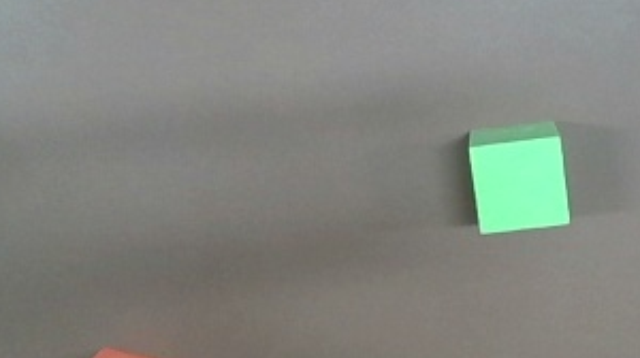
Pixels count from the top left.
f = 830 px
After exchanging the two side halves of this picture, would the right half contain the green block at (515,160)?
Answer:
no
Suppose the arm on whichever side of the frame is closer handles the green block at (515,160). Is that the right-side arm?
Answer:
yes
